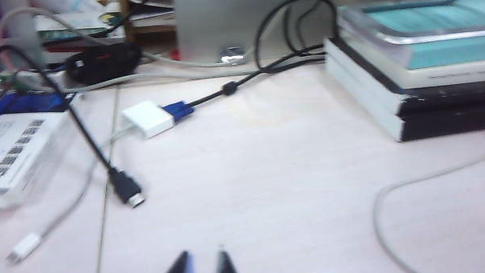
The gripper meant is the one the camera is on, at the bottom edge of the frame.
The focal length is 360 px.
Is the black plug at pixel (129,191) less than 20 cm from where the fingers end? (yes/no)
No.

The blue plug at pixel (178,111): still ahead of the fingertips after they advance 10 cm in the direction they face? (yes/no)
Yes.

What's the lateral misalignment of the blue plug at pixel (178,111) relative to the jaws? Reply in plain English.
The side offset from the fingertips to the blue plug at pixel (178,111) works out to 7.2 cm to the left.

